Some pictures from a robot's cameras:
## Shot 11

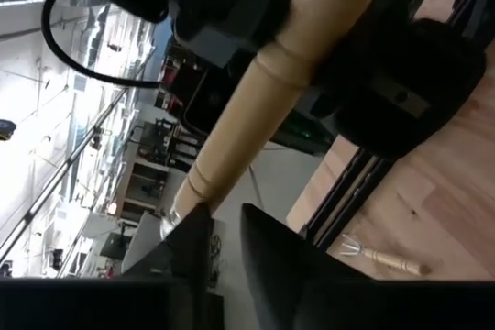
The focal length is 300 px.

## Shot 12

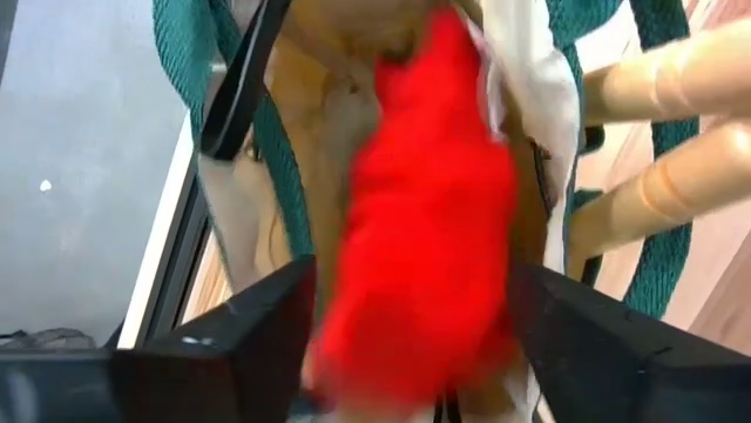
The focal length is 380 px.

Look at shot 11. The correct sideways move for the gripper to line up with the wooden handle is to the right.
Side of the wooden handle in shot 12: right.
